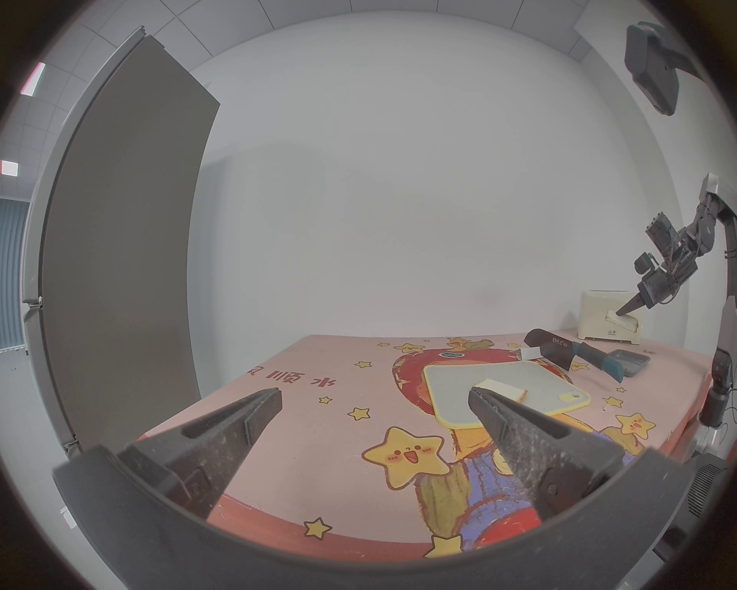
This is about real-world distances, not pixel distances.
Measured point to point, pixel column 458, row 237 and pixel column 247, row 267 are 785 millimetres apart.
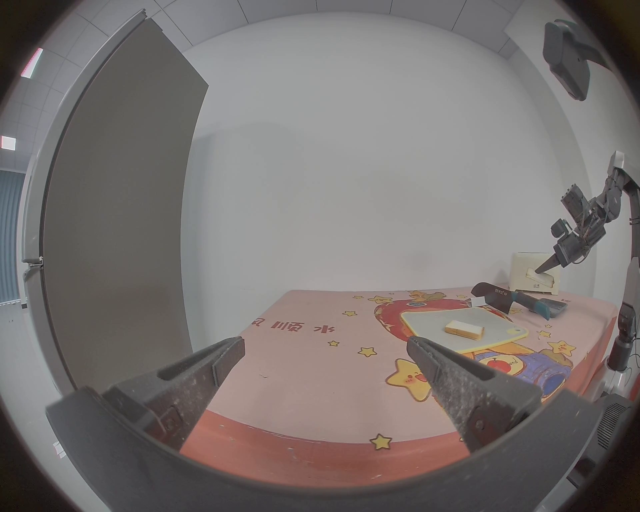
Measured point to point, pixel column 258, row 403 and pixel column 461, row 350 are 318 millimetres apart.
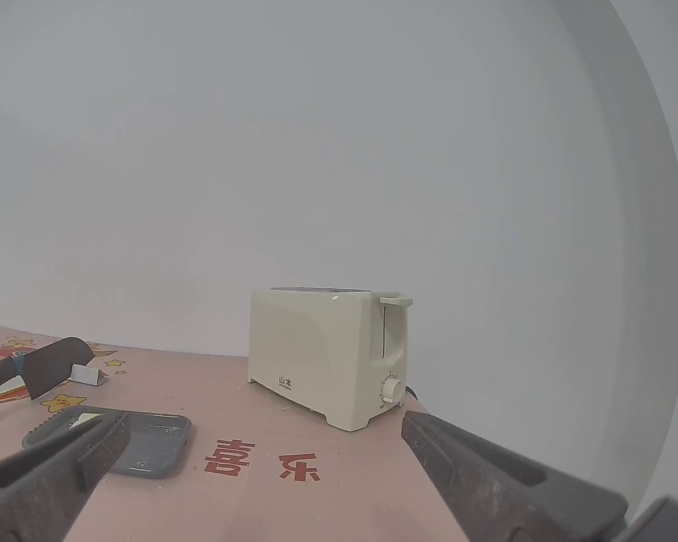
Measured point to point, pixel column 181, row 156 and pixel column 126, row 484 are 678 millimetres apart.
